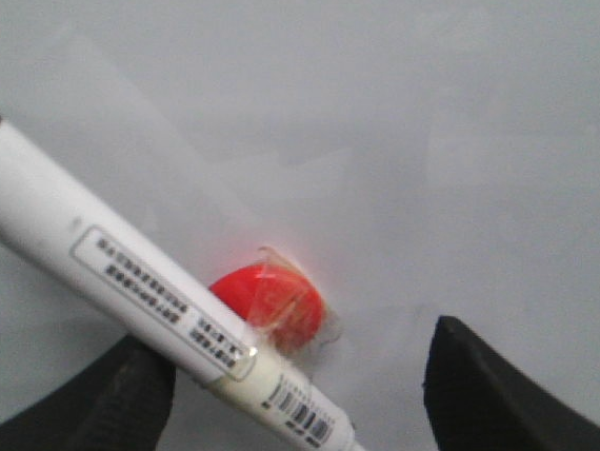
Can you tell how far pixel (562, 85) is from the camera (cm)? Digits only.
11.0
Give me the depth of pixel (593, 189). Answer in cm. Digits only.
12.1
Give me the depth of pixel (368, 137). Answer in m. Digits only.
0.111
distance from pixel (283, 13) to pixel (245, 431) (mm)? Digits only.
123
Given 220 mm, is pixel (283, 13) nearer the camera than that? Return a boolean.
true
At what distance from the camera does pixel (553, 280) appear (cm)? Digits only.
13.1
